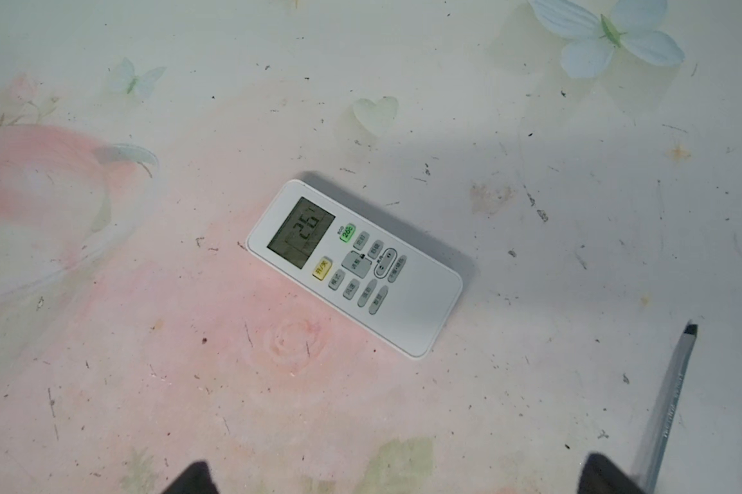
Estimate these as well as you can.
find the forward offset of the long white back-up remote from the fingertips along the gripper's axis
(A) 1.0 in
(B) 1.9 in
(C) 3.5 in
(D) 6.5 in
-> D
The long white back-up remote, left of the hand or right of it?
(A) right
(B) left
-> B
